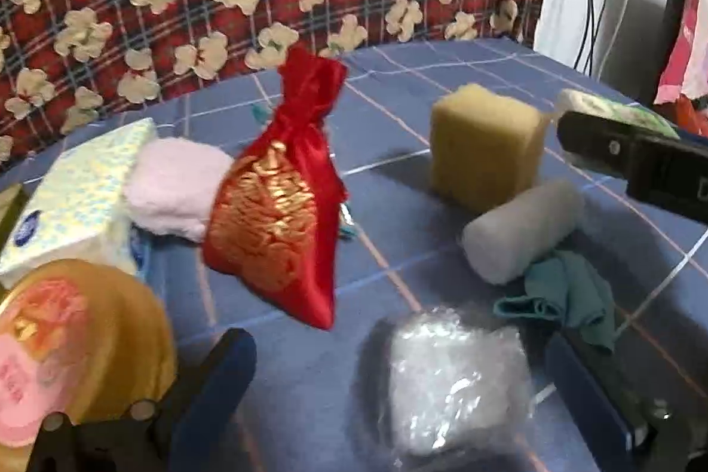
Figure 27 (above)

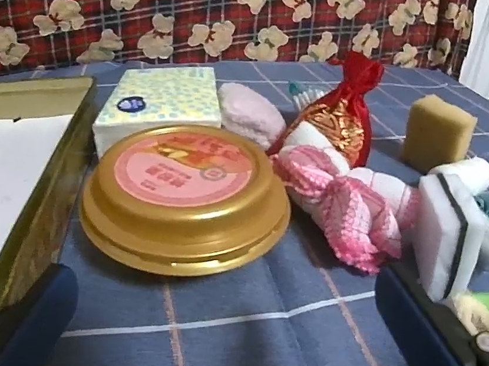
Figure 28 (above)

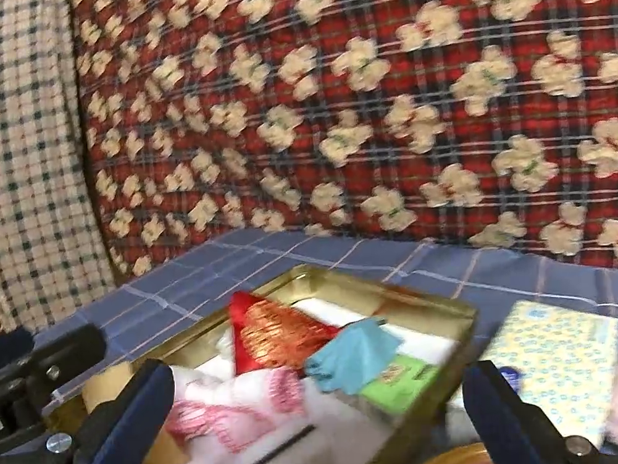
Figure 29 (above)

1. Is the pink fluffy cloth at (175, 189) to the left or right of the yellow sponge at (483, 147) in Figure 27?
left
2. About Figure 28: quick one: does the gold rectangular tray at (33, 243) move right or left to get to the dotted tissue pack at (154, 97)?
right
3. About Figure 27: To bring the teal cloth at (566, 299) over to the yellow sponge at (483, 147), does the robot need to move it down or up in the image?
up
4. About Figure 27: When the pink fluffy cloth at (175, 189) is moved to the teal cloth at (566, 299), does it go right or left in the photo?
right
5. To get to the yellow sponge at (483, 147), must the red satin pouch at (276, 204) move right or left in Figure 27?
right
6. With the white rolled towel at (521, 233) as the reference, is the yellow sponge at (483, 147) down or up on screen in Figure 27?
up
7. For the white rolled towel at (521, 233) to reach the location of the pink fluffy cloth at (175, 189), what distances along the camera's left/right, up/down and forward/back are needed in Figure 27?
left: 6.8 in, then up: 0.9 in, then back: 0.0 in
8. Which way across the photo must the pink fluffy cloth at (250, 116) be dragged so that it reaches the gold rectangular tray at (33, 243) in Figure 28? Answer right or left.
left
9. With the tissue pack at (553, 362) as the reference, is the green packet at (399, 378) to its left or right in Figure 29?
left
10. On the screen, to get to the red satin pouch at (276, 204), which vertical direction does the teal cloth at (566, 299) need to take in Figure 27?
up
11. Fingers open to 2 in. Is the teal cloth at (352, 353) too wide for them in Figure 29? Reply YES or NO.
NO
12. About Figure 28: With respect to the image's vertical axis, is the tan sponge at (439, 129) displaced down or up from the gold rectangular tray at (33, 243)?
up
